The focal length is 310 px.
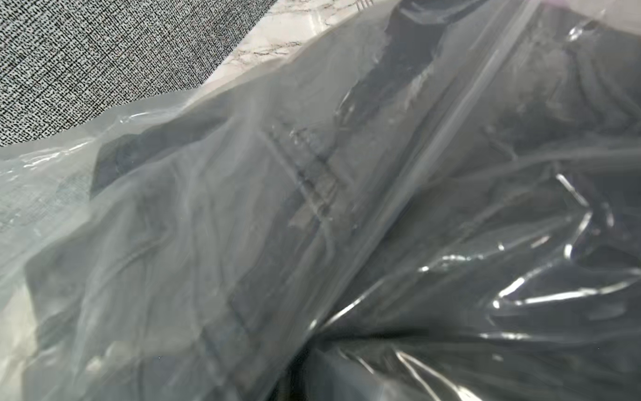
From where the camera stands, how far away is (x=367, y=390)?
2.48 inches

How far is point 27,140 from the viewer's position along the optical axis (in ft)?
1.34

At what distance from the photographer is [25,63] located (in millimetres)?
385

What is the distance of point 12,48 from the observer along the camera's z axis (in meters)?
0.37

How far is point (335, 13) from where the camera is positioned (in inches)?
20.11

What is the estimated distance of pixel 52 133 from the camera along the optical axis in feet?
1.40

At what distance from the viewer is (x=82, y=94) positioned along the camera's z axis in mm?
439

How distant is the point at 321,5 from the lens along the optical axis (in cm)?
53.6
